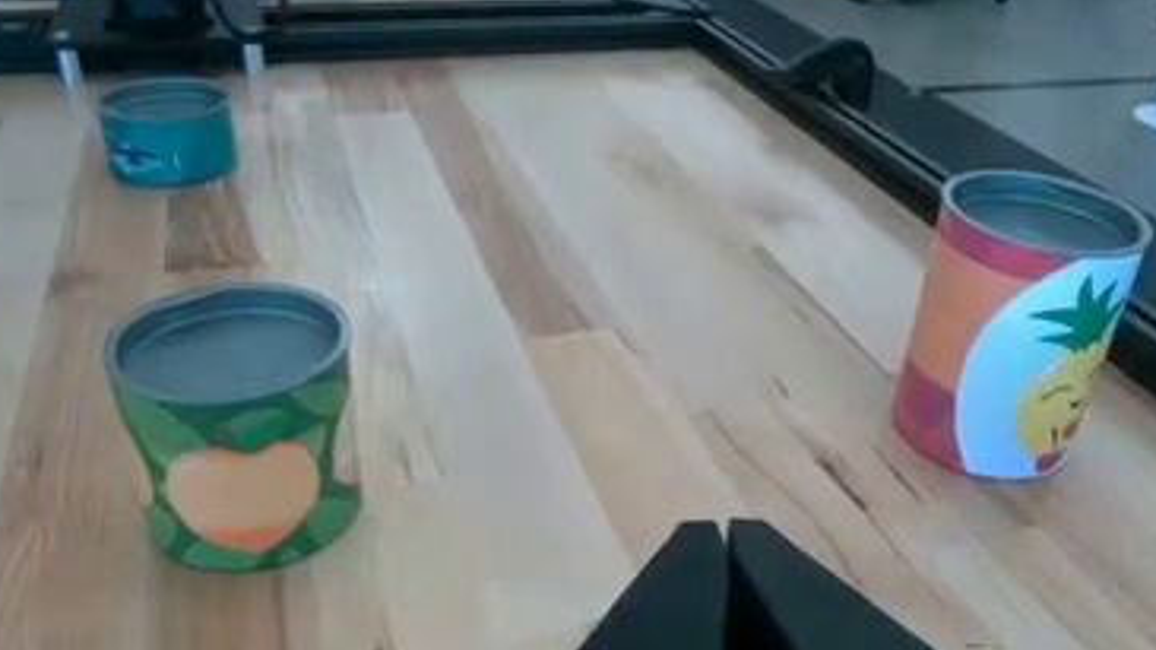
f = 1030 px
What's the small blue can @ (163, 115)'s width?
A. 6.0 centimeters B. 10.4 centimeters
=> A.
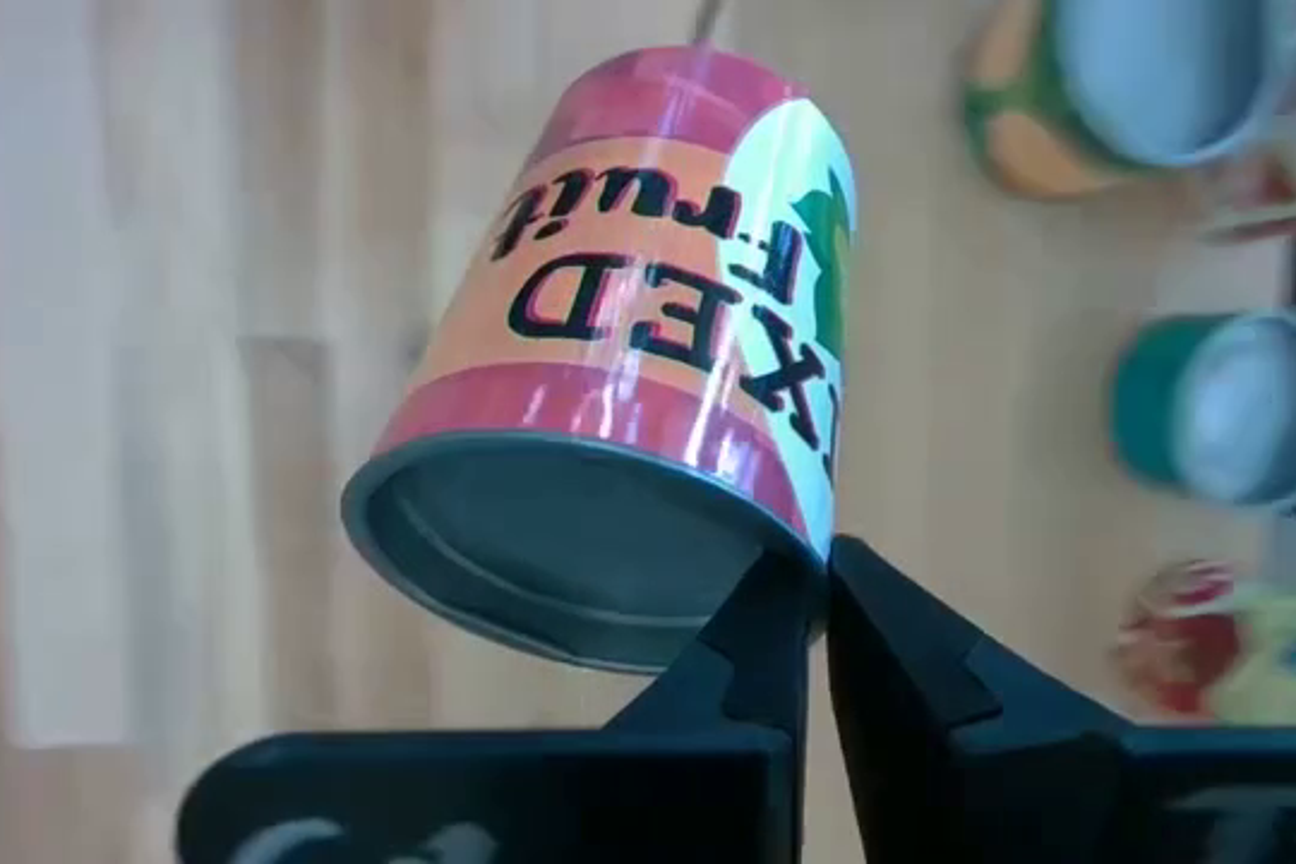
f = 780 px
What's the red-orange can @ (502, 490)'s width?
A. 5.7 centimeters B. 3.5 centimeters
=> A.
